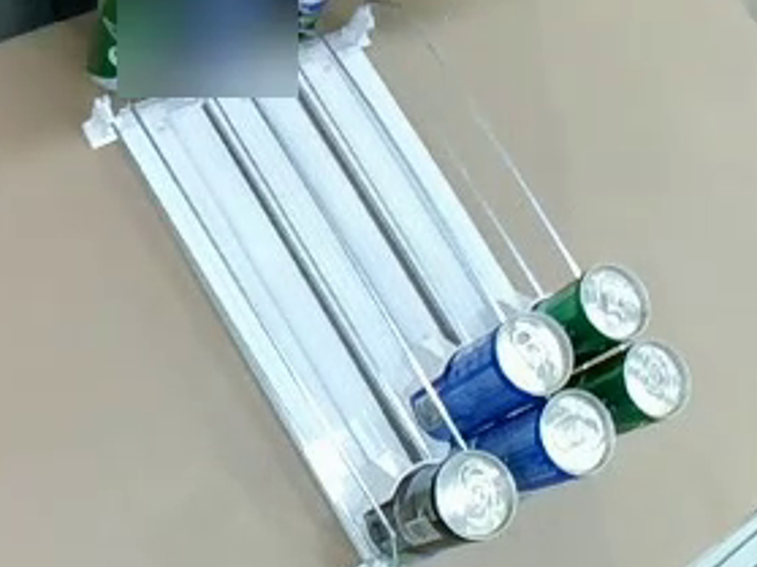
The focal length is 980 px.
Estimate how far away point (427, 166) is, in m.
0.741
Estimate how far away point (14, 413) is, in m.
0.612
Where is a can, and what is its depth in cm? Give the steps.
Location: (511, 370)
Edges: (472, 345), (515, 414)
Size in the image = sqrt((515 - 472)**2 + (414 - 345)**2) = 81 px
Actual size ~ 5.0 cm
Depth = focal length * actual size / size in the image = 980 * 5.0 / 81 = 60.5 cm
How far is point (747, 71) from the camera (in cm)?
90.3
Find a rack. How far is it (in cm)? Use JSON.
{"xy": [348, 269], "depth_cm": 70.0}
